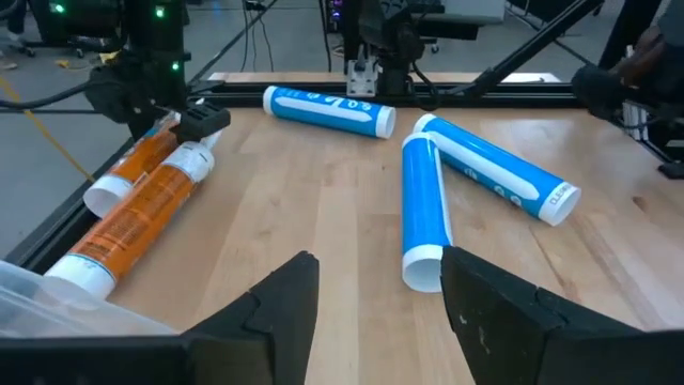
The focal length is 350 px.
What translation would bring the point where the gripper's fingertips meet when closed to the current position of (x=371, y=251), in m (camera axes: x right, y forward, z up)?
(0.017, 0.249, -0.039)

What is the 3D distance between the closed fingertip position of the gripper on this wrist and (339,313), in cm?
21.1

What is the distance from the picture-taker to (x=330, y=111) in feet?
1.771

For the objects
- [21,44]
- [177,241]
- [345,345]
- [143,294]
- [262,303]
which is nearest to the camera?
[262,303]

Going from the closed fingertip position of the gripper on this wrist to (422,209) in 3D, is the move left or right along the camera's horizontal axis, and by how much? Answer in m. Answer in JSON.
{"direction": "right", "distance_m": 0.066}

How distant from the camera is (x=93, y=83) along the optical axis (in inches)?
14.26

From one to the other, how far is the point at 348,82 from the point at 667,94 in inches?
17.47

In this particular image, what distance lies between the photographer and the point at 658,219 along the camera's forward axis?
388 millimetres

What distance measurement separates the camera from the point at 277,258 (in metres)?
0.353

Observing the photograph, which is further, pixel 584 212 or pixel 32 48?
pixel 32 48

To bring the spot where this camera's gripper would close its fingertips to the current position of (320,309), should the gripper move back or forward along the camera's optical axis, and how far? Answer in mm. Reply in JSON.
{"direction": "forward", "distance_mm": 197}

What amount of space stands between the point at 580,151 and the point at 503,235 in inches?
9.66

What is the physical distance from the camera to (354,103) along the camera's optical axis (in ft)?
1.760

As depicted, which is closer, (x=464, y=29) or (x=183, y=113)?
(x=183, y=113)

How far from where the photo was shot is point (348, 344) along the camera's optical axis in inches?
11.05

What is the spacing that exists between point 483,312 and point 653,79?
0.428m

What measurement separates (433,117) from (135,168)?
1.275 ft

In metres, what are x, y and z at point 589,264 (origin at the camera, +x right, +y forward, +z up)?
(0.243, 0.339, -0.068)

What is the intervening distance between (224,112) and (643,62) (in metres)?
0.470

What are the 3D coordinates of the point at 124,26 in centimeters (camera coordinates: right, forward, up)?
(-22.8, 35.4, 17.5)

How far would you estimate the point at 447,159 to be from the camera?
0.459 metres

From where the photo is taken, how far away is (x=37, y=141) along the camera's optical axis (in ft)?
7.574

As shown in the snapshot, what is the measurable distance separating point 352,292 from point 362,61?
45.7 centimetres

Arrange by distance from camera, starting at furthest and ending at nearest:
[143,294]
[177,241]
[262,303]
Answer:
[177,241]
[143,294]
[262,303]

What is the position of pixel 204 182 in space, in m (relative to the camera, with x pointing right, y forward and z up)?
(-0.185, 0.455, 0.018)

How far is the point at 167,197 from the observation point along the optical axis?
1.225 ft
